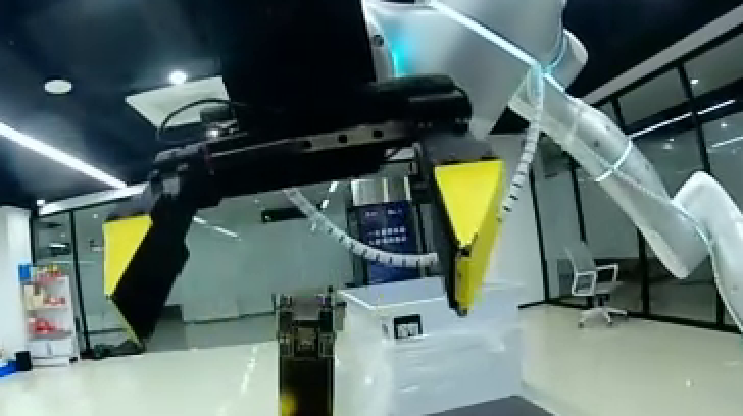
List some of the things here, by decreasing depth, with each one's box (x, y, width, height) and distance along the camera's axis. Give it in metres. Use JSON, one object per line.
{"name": "white shelf", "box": [22, 275, 56, 90], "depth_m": 5.095}
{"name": "white office chair", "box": [565, 243, 62, 85], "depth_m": 3.975}

